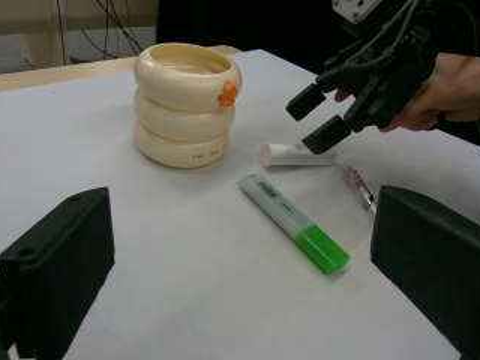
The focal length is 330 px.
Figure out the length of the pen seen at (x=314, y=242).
11.6 centimeters
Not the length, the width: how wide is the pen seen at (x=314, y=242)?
2.2 centimeters
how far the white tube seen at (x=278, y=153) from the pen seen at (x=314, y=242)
11.7 centimeters
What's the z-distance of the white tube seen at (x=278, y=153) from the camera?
35.1 centimeters
